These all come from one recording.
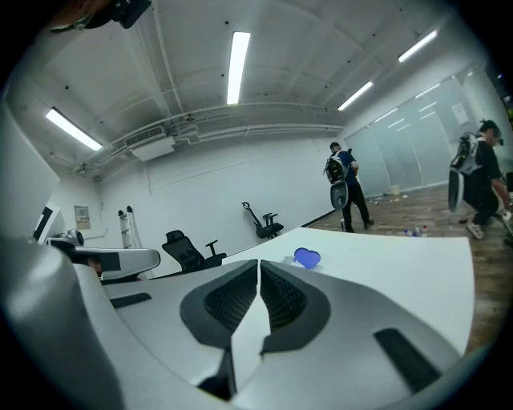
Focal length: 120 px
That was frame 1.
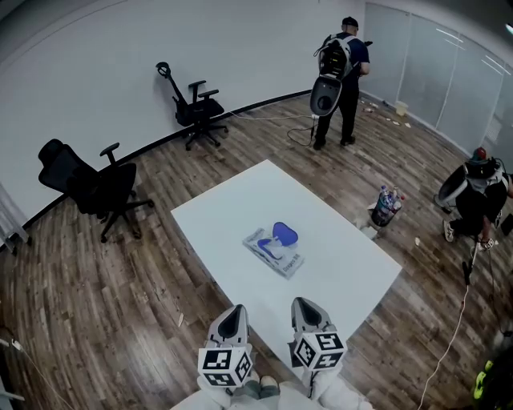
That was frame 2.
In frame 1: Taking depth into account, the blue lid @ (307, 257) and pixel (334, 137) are 536 cm apart.
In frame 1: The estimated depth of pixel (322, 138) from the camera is 377 cm.
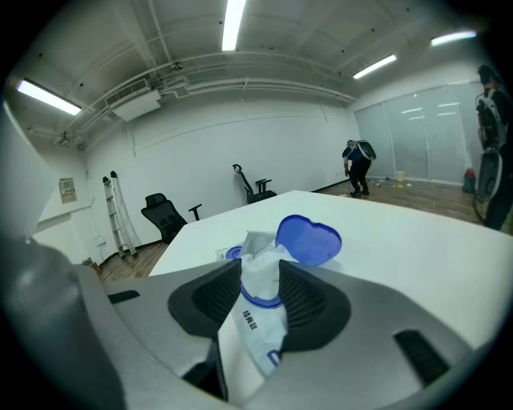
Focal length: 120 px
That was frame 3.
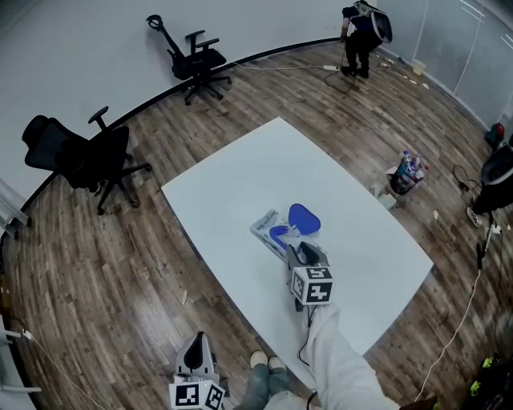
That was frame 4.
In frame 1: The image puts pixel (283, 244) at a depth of 66 cm.
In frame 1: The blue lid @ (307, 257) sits 37 cm from the camera.
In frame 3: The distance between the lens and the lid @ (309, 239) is 16 cm.
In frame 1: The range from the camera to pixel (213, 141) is 285 cm.
